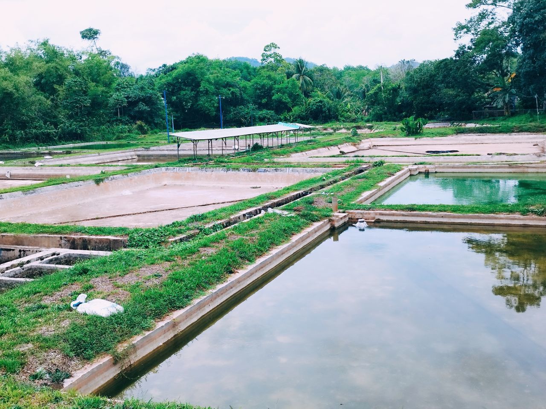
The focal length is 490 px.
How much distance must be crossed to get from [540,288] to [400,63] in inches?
2933

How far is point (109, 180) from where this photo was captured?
1767 centimetres

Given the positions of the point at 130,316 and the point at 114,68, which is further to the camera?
the point at 114,68

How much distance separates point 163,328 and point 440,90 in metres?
38.1

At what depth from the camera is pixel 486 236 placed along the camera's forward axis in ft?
33.8

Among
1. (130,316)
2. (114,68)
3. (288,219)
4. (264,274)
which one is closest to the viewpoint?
(130,316)

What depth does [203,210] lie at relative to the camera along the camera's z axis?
1364cm

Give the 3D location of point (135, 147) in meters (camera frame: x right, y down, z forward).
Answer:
(-9.09, -3.75, 32.16)

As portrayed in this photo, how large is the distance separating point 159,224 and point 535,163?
14100mm

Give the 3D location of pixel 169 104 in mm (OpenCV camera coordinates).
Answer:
(-10526, -10264, 49875)

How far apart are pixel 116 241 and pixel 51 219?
4.97 m

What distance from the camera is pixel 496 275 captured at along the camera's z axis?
25.9 ft

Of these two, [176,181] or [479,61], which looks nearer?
[176,181]

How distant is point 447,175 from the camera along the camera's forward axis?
61.9ft

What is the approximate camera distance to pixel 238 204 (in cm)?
1246

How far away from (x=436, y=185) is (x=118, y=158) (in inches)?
714

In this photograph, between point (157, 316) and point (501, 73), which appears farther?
point (501, 73)

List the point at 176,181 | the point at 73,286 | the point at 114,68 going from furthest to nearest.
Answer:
the point at 114,68 → the point at 176,181 → the point at 73,286

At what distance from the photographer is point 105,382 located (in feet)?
16.3

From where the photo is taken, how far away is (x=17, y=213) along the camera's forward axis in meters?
14.3

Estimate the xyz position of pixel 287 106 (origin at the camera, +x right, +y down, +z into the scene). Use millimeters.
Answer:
(1523, -10172, 50500)

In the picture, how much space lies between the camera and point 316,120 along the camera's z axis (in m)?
47.8

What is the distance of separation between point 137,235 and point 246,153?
16733mm
